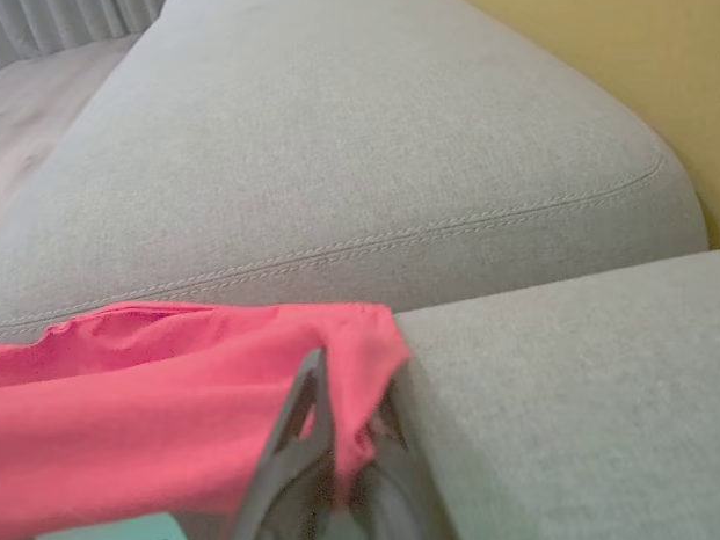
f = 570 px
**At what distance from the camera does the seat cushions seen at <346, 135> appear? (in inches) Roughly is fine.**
I'd say 17 in.

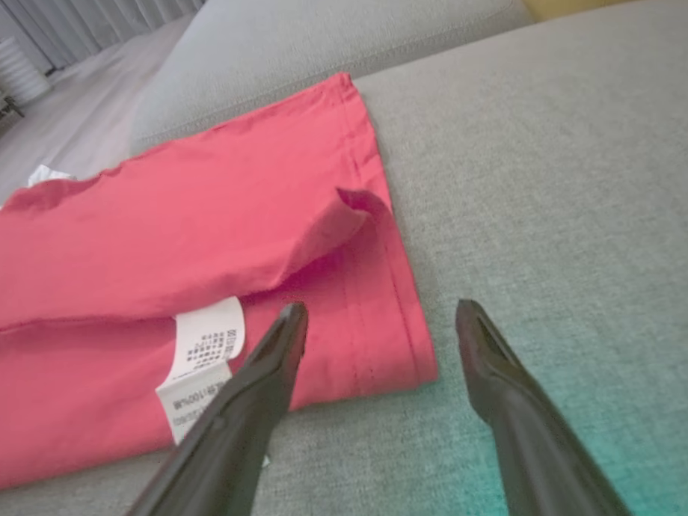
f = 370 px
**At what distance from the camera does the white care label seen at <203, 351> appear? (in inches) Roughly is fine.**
I'd say 5 in.

